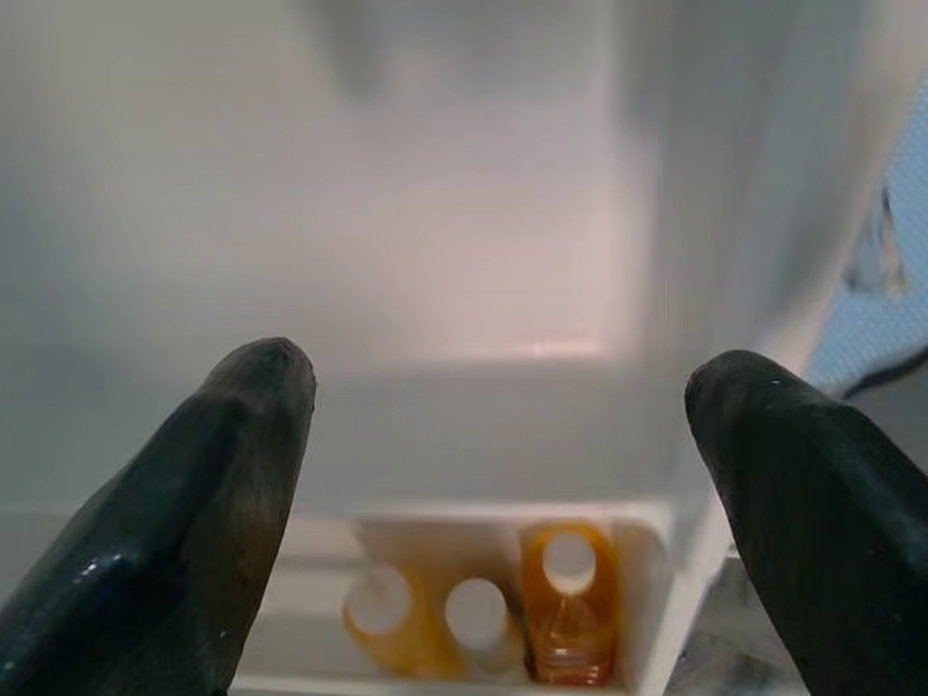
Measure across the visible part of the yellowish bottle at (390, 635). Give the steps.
Actual span ~ 4.7 cm
Opposite edges: (365, 648), (433, 613)
Span in pixels = sqrt((433 - 365)**2 + (648 - 613)**2) = 76 px
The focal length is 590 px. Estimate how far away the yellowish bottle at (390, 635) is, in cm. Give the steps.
Distance = focal length * actual span / span in pixels = 590 * 4.7 / 76 = 36.5 cm
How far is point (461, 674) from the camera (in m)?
0.387
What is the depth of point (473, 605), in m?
0.361
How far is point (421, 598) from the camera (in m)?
0.377
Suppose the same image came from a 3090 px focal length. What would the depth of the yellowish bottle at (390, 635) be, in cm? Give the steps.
Distance = focal length * actual span / span in pixels = 3090 * 4.7 / 76 = 191.1 cm
